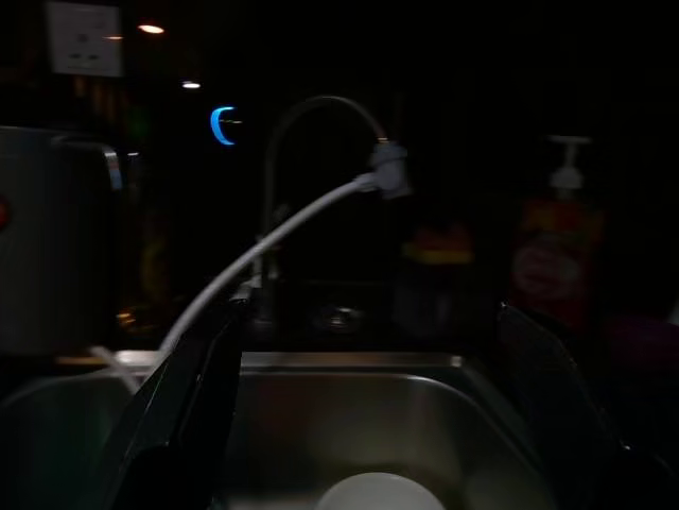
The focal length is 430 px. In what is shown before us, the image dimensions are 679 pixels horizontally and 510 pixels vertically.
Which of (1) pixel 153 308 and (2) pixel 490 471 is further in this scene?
(1) pixel 153 308

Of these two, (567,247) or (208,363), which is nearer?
(208,363)

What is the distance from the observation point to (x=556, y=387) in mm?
78

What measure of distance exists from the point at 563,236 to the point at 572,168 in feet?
0.27

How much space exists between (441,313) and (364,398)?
0.500 ft

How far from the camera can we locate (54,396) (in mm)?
458

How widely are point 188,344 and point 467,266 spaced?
517 mm

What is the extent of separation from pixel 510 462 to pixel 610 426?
411 millimetres

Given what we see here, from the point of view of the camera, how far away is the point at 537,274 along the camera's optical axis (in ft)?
1.63

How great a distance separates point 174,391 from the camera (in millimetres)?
69

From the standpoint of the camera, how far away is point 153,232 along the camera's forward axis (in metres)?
0.51

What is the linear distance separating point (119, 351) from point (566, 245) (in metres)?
0.53

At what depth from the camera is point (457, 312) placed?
57.3 centimetres

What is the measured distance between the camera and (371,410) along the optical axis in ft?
1.73

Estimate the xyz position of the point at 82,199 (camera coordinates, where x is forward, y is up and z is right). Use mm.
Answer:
(444, 49, -268)

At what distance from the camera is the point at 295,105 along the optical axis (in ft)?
1.62

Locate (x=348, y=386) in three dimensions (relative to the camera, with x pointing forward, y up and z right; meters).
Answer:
(0.524, -0.171, 0.011)

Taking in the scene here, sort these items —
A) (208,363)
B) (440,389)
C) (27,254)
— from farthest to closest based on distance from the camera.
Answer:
(440,389) > (27,254) > (208,363)

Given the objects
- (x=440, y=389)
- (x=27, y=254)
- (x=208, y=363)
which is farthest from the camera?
(x=440, y=389)

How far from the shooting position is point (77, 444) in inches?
18.42

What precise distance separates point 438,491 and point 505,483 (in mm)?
116

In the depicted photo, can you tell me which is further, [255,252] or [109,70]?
[109,70]

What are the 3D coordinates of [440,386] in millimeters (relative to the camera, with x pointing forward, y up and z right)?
(524, -171, 124)
